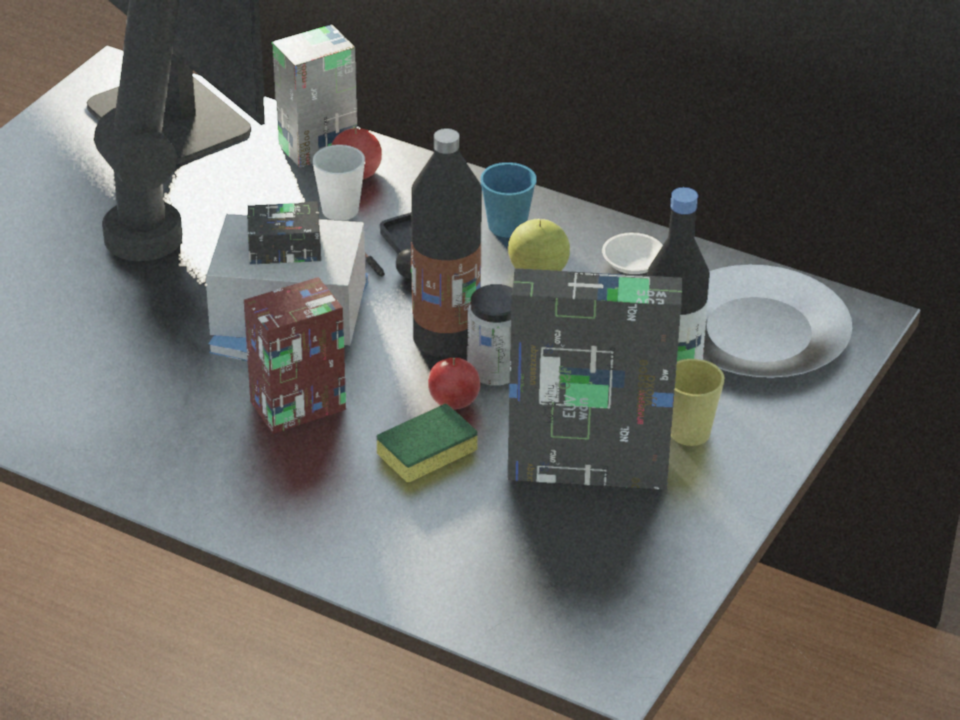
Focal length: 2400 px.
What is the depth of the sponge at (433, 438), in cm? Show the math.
Real size: about 11.3 cm
Edge pixels: (385, 461), (468, 423)
Size in pixels = sqrt((468 - 385)^2 + (461 - 423)^2) = 91 px
Depth = focal length * real size / size in pixels = 2400 * 11.3 / 91 = 298.0 cm
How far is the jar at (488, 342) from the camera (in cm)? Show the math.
Real size: about 12.8 cm
Edge pixels: (488, 384), (490, 284)
Size in pixels = sqrt((490 - 488)^2 + (384 - 284)^2) = 100 px
Depth = focal length * real size / size in pixels = 2400 * 12.8 / 100 = 307.2 cm
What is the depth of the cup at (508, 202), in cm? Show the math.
Real size: about 10.1 cm
Edge pixels: (508, 163), (508, 236)
Size in pixels = 236 - 163 = 73 px
Depth = focal length * real size / size in pixels = 2400 * 10.1 / 73 = 332.1 cm
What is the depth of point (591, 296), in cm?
271.8
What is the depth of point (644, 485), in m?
2.884
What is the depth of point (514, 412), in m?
2.829
